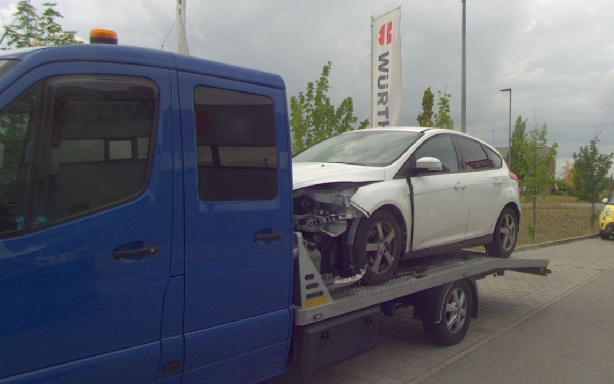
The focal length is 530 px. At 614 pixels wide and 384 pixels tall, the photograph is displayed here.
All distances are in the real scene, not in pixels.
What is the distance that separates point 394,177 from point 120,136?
2.57 meters

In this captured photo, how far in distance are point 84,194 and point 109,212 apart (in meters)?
0.14

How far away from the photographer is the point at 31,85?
8.04 feet

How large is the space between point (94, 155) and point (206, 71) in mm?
804

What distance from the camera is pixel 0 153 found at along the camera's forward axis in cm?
235

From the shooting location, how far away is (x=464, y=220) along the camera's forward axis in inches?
215

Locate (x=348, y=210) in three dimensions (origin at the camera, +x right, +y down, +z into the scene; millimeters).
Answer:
(335, 137, 4180)

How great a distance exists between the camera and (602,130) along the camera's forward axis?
28547 mm

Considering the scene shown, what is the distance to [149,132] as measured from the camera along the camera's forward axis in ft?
9.29

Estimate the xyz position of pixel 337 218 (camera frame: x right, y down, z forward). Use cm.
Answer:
(24, 19, 407)

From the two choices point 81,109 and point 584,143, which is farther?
point 584,143

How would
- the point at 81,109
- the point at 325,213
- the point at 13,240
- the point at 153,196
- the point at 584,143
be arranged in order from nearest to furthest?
the point at 13,240
the point at 81,109
the point at 153,196
the point at 325,213
the point at 584,143

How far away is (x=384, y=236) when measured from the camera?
14.5ft

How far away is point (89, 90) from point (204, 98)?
23.5 inches

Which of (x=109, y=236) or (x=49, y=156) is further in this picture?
(x=109, y=236)

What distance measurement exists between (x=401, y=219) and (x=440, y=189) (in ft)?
2.04

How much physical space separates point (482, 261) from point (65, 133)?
426cm

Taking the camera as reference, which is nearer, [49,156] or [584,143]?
[49,156]

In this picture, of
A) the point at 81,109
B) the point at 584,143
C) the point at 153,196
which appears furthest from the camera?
the point at 584,143

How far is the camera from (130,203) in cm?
273

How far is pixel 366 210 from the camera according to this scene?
166 inches

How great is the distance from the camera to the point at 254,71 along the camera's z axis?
11.2 feet

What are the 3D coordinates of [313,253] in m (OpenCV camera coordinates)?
(0.07, 0.50, 4.49)
